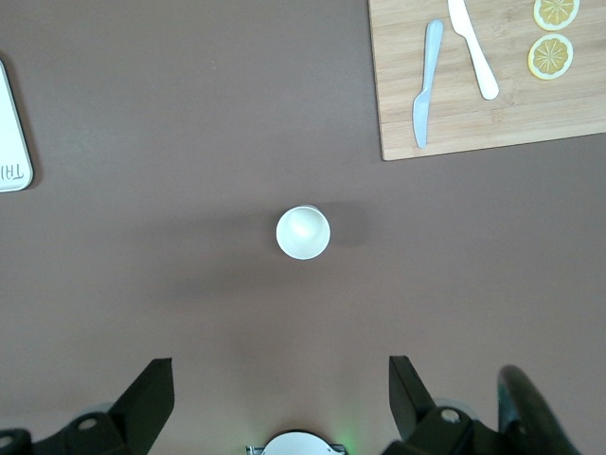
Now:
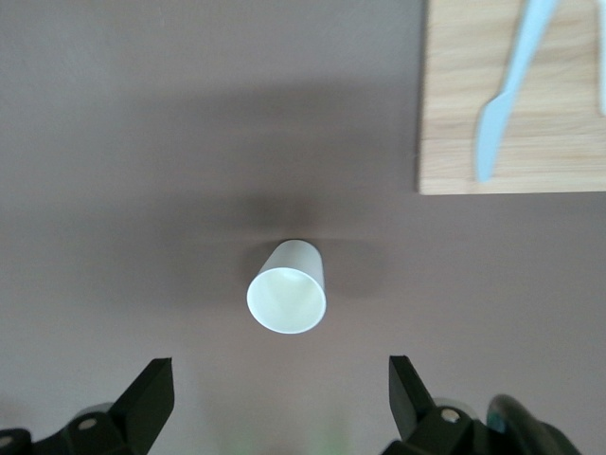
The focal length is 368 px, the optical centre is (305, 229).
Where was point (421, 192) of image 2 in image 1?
[385, 159]
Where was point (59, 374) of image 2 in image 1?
[116, 350]
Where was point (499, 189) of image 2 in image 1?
[434, 151]
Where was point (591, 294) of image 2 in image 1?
[512, 222]
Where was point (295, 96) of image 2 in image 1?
[298, 105]
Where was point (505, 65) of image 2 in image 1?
[421, 75]
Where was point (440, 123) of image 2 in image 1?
[390, 112]
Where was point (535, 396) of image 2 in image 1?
[495, 315]
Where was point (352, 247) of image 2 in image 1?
[344, 206]
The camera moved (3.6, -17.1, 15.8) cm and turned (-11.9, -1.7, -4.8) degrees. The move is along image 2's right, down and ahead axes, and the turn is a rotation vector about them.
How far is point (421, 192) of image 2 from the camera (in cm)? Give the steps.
Same point in image 1: (385, 159)
Lens distortion: small
Without the rotation = (385, 159) rotated by (11.9, 1.7, 4.8) degrees = (411, 83)
Disparity in y = 83 - 192 = -109 px
Pixels from centre = 83 - 229 = -146 px
Depth = (focal length * move down - pixels from centre * move ahead) / disparity = (368 * (-17.1) - (-146) * 15.8) / (-109) = (-6292.8 - (-2306.8)) / (-109) = -3986 / (-109) = 36.6 cm
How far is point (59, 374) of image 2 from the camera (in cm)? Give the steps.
Same point in image 1: (116, 350)
Lens distortion: small
Without the rotation = (116, 350) rotated by (11.9, 1.7, 4.8) degrees = (131, 254)
Disparity in y = 254 - 374 = -120 px
Pixels from centre = 254 - 229 = 25 px
Depth = (focal length * move down - pixels from centre * move ahead) / disparity = (368 * (-17.1) - 25 * 15.8) / (-120) = (-6292.8 - 395) / (-120) = -6687.8 / (-120) = 55.7 cm
